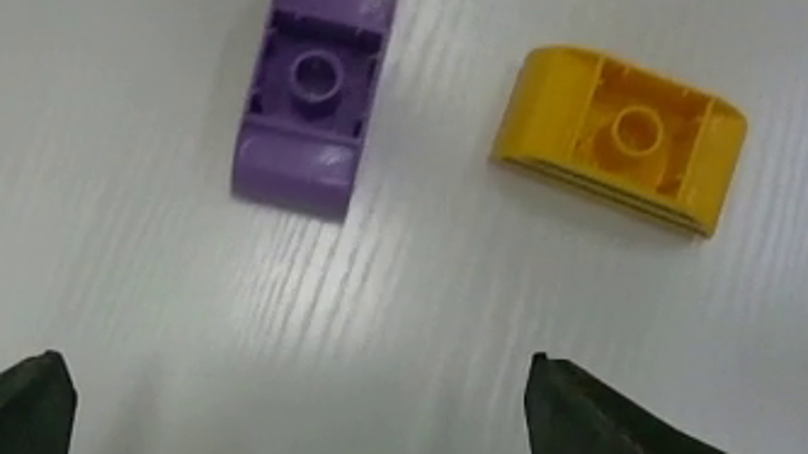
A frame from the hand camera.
in the image, relative to the purple lego seen at (x=326, y=30), is the yellow lego seen at (x=598, y=122) left or right? right
Is the yellow lego seen at (x=598, y=122) narrower than 3 inches or not? True or false? true
Starting from the purple lego seen at (x=326, y=30), which way in the image do you go to reach the yellow lego seen at (x=598, y=122): up or down? down
